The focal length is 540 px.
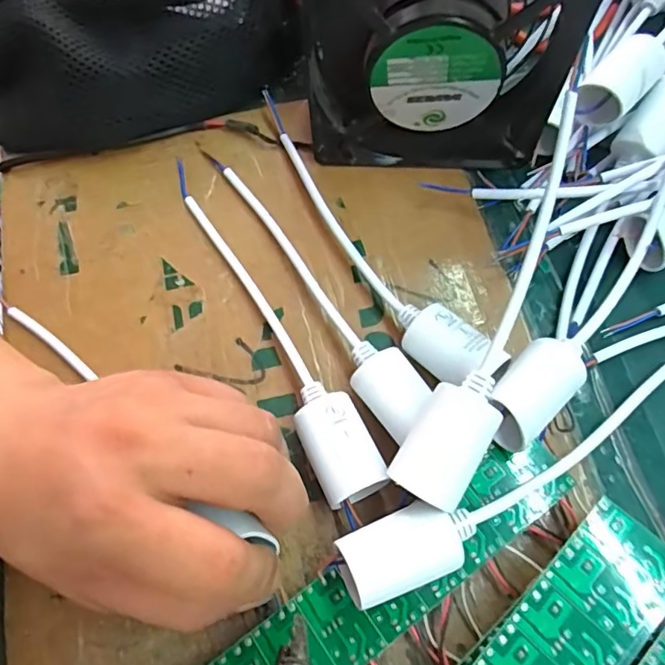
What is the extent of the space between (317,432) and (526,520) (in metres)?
0.094

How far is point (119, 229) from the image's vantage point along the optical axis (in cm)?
29.7

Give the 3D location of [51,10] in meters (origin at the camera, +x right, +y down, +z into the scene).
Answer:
(-0.149, -0.170, 0.285)

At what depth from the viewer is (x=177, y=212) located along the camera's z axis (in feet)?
0.978

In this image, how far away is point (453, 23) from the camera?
226 millimetres

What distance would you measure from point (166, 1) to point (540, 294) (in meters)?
0.248

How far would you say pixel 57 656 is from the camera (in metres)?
0.221

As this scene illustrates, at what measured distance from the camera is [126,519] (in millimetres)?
162

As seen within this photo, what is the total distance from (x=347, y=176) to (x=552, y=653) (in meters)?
0.245

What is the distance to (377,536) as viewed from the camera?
0.662ft

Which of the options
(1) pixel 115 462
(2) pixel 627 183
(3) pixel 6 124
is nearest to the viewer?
(1) pixel 115 462

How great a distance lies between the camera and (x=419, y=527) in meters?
0.199

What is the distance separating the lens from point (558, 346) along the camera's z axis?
23.0 cm

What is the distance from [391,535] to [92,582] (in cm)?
10.6

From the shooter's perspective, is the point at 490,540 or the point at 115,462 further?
the point at 490,540

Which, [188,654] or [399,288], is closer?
[188,654]

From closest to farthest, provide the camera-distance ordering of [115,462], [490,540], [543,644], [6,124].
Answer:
[115,462]
[543,644]
[490,540]
[6,124]

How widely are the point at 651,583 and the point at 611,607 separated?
18 mm

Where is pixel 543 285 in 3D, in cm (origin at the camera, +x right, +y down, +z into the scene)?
(11.1, -2.5, 28.2)

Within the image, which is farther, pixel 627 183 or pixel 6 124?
pixel 6 124

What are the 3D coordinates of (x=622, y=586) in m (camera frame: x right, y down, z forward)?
(0.108, 0.094, 0.199)

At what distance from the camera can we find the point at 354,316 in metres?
0.274

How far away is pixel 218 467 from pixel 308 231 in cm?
15.9
